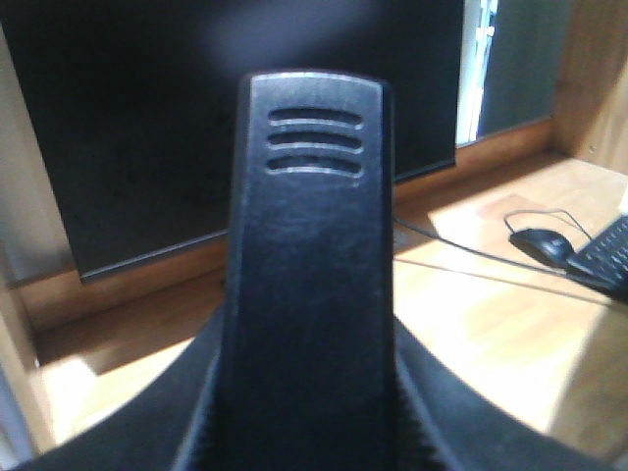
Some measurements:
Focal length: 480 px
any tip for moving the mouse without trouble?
Grip it gently by the sides and leave slack in its cable.

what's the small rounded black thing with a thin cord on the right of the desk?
a computer mouse

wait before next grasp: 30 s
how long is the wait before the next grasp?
The wait is 30 s.

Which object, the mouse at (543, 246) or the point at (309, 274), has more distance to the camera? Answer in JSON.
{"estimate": "mouse"}

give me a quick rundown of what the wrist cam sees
A dark gripper finger with three slots near its tip fills the middle of the view, in front of a wooden desk. Behind it is a big dark panel that looks like a screen, and some computer gear with cables sits off to the right. Bright light is falling across the desktop.

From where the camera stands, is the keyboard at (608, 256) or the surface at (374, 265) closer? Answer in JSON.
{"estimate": "surface at (374, 265)"}

